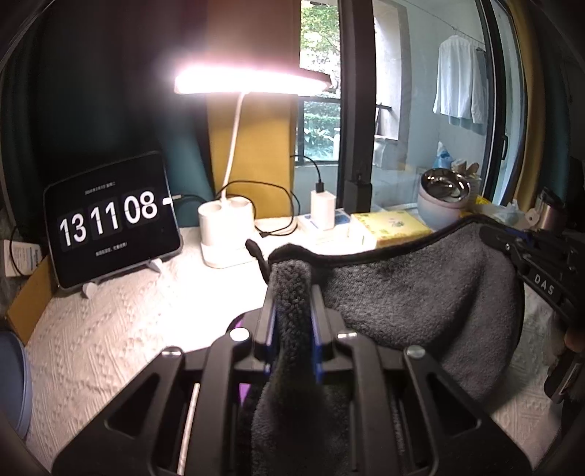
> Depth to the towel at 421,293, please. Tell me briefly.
About 13.4 centimeters.
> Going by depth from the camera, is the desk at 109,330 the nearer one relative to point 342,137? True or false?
true
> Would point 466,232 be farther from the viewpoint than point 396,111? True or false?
false
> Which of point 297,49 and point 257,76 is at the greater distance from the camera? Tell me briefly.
I think point 297,49.
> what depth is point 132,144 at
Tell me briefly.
That's 29.4 centimeters.
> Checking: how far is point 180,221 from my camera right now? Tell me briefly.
Estimated at 39.4 centimeters.
